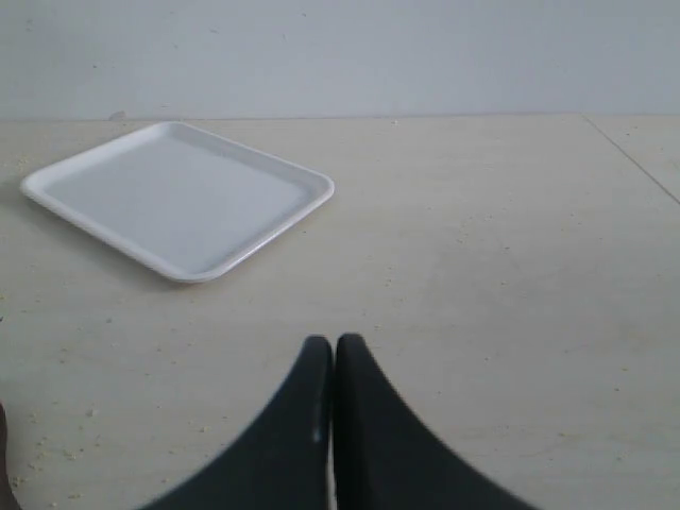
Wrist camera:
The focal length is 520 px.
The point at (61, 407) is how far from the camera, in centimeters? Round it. Estimated at 31 centimeters.
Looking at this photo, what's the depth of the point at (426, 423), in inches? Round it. About 12 inches from the camera.
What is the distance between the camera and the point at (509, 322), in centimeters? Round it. Looks like 38 centimeters.
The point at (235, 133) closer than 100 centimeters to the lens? yep
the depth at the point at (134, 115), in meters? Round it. Its depth is about 0.66 meters.
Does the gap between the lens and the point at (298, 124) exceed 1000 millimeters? nope
